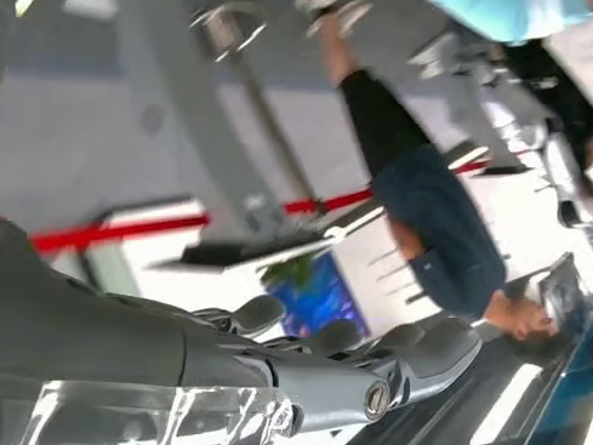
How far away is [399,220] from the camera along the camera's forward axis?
6.608ft

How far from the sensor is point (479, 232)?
2.000m

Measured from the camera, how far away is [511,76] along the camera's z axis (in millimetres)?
1653

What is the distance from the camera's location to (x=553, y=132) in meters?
1.588

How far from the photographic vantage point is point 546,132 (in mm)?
1594

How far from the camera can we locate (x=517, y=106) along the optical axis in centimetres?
165.6
